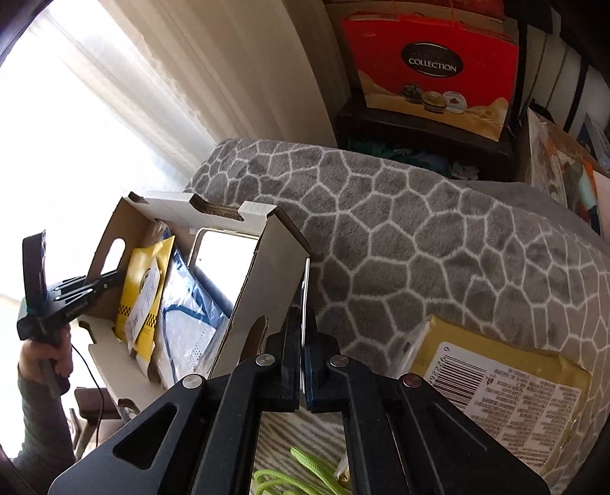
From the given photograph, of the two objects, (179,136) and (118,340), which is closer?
(118,340)

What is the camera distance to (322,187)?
19.7 centimetres

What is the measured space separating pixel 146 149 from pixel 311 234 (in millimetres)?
368

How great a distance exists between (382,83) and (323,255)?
450mm

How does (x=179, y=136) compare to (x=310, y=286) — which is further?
(x=179, y=136)

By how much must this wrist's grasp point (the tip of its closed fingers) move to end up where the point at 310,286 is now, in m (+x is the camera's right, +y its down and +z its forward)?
(0.007, -0.012, 0.039)

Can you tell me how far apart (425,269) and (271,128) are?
0.39 m

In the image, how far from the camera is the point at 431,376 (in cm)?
7.9

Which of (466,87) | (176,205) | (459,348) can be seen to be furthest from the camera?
(466,87)

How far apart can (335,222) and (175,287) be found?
143 millimetres

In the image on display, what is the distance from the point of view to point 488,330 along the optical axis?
4.38 inches

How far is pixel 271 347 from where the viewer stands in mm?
91

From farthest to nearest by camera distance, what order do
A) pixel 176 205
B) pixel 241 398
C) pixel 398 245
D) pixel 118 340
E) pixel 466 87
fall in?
pixel 466 87, pixel 118 340, pixel 176 205, pixel 398 245, pixel 241 398

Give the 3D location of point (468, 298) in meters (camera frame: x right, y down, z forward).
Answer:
(0.113, 0.030, 0.124)

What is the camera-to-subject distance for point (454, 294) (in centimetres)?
12.9

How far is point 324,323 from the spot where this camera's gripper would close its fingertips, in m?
0.03

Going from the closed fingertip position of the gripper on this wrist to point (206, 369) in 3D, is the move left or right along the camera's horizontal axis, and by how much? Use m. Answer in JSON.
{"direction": "left", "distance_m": 0.064}

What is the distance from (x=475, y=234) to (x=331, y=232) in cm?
11.3

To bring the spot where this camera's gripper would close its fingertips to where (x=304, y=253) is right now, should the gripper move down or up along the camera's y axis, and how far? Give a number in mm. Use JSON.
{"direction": "up", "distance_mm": 36}

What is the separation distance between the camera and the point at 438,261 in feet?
0.46

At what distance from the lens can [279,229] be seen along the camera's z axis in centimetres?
13.5

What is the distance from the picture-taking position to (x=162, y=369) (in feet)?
0.53

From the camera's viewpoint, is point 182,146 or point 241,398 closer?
point 241,398

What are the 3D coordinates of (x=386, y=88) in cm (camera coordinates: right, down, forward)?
(18.8, -35.7, 39.3)

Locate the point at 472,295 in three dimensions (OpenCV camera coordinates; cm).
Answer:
(11.6, 2.9, 12.4)

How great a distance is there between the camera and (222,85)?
267 millimetres

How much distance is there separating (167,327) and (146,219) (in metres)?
0.17
